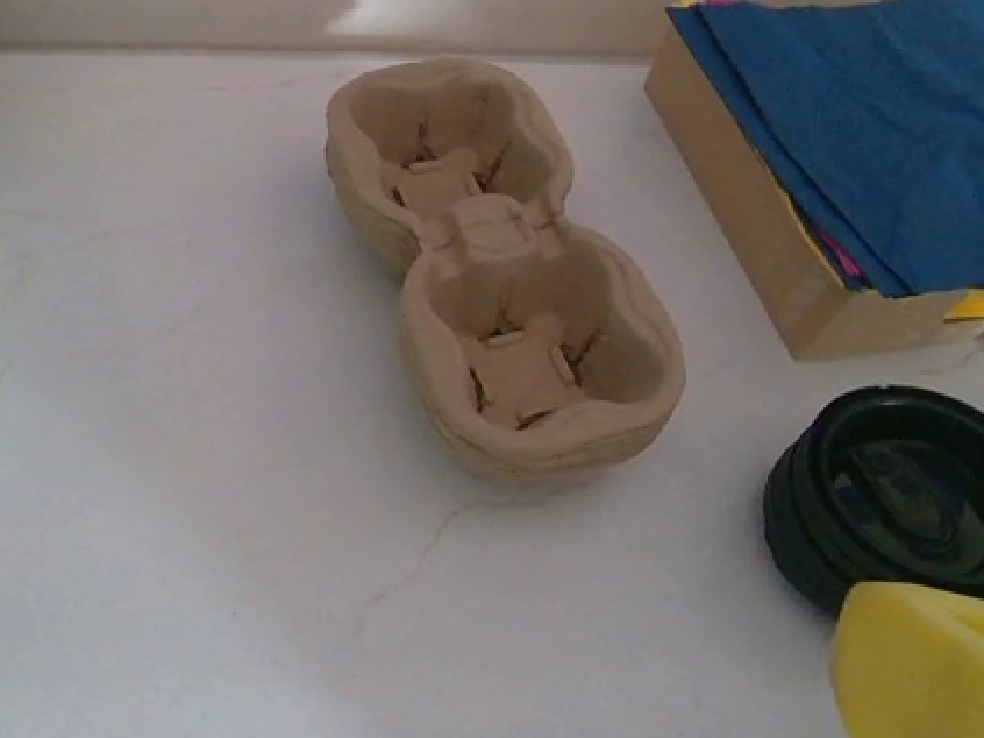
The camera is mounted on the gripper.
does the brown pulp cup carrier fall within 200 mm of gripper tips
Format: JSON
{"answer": false}
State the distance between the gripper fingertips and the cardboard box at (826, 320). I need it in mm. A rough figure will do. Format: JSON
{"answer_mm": 394}
